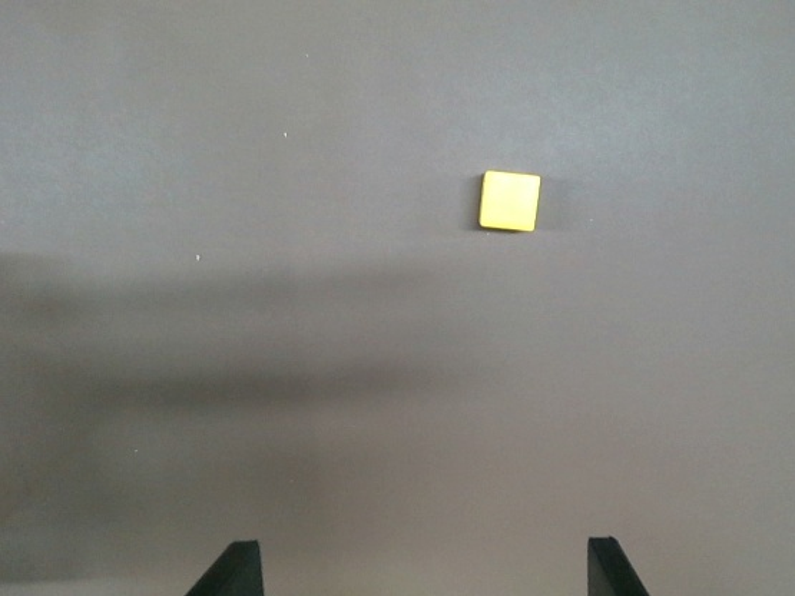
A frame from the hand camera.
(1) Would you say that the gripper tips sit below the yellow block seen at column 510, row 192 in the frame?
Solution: yes
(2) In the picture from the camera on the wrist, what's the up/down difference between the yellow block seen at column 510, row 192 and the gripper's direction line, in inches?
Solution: 6.3 in up
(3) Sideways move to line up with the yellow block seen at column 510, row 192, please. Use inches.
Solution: 2.4 in right
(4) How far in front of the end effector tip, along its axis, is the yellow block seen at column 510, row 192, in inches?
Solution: 14.8 in
